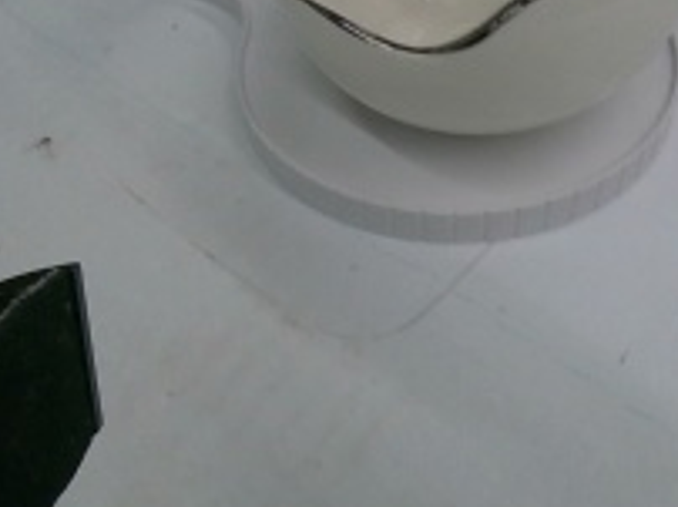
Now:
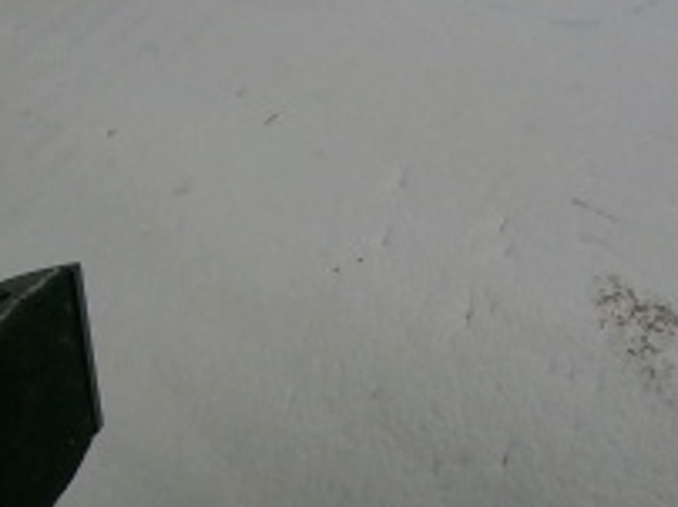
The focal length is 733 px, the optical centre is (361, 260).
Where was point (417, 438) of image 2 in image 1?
out of view
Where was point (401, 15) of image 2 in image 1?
[593, 451]
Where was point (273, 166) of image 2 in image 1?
out of view
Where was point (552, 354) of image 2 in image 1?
out of view
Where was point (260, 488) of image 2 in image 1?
out of view
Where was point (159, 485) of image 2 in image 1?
out of view
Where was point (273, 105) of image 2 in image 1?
out of view
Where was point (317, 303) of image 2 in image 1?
out of view
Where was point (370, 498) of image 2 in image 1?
out of view
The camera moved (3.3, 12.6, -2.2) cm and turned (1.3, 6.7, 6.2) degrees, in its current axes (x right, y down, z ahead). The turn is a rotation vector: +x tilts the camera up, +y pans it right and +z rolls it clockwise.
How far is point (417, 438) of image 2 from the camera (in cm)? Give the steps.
In image 1: out of view, so can't triangulate
Estimated depth: about 14.5 cm
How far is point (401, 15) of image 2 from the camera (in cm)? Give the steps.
In image 1: (593, 451)
Lens distortion: small
Corrected for the turn = (593, 451) rotated by (-1.3, -6.7, -6.2) degrees = (522, 442)
Disparity in y = 442 - 15 = 427 px
Pixels from centre = 442 - 260 = 182 px
Depth = (focal length * move down - pixels from centre * move ahead) / disparity = (733 * 12.6 - 182 * (-2.2)) / 427 = (9235.8 - (-400.4)) / 427 = 9636.2 / 427 = 22.6 cm
